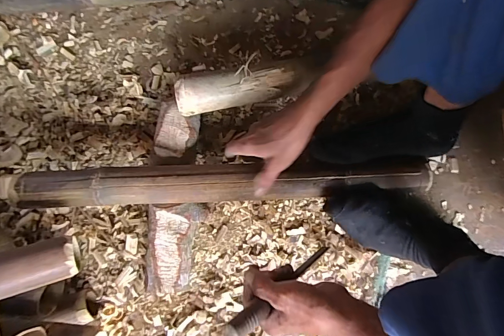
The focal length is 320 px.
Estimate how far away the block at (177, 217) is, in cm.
55.9
